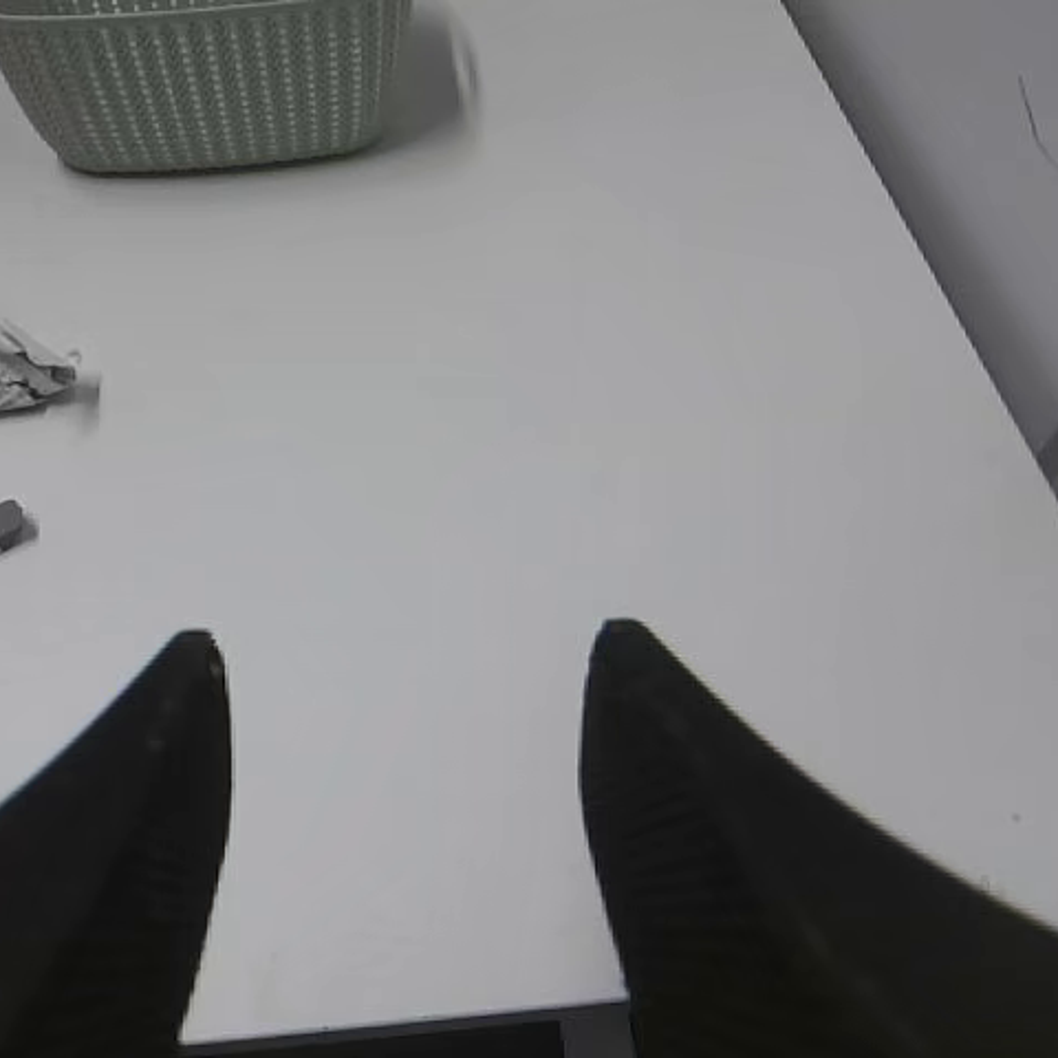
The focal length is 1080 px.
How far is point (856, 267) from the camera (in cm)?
48.5
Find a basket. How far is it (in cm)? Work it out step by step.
Location: (135, 87)
Edge pixels: (9, 85), (389, 85)
Span in the image = 389 - 9 = 380 px
Physical span ≈ 17.3 cm
Distance = focal length * physical span / span in the image = 1080 * 17.3 / 380 = 49.2 cm
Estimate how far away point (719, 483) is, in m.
0.41
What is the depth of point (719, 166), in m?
0.53
